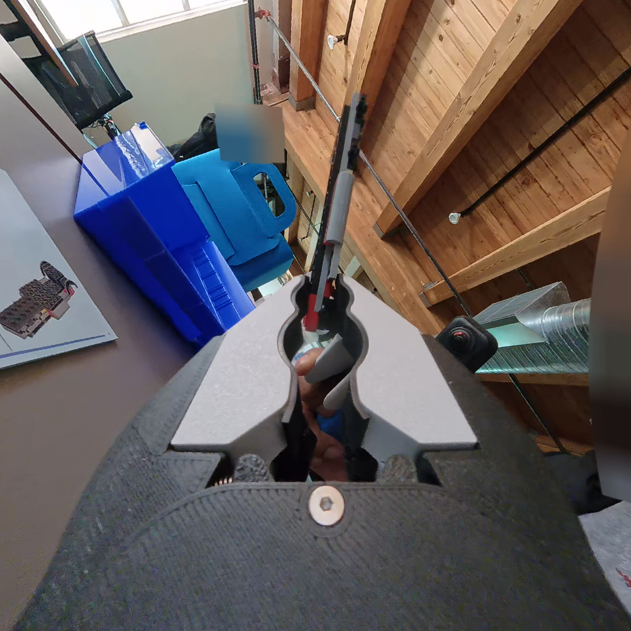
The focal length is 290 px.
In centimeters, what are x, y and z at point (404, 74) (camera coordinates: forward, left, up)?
(284.5, -90.3, 243.3)

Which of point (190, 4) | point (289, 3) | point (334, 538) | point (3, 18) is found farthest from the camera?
point (289, 3)

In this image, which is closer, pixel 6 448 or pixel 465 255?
pixel 6 448

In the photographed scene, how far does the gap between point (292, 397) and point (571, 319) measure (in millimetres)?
2225

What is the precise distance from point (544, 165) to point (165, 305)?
2.919 m

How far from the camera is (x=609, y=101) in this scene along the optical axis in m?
1.693

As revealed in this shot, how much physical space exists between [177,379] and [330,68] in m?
4.907

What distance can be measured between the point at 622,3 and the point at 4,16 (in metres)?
4.630

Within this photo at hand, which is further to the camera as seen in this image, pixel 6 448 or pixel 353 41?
pixel 353 41

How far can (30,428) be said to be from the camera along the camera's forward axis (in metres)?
0.111

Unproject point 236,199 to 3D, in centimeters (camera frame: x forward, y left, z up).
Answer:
(68.8, 18.5, 27.6)

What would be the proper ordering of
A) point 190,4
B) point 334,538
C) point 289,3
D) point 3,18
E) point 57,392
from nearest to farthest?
point 334,538
point 57,392
point 3,18
point 190,4
point 289,3

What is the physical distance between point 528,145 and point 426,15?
142.3cm

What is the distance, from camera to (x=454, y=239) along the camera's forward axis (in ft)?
11.028

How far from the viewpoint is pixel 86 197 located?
0.948ft

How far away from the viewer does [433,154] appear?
2.659m

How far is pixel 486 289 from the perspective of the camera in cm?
334.4

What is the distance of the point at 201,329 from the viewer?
380 millimetres

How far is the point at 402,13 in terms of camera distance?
97.45 inches

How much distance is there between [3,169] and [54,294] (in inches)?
4.15

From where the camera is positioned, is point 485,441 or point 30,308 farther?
point 30,308

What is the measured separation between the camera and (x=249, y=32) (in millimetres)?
3711

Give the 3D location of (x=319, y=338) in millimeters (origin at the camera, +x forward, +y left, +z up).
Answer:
(179, -3, -14)
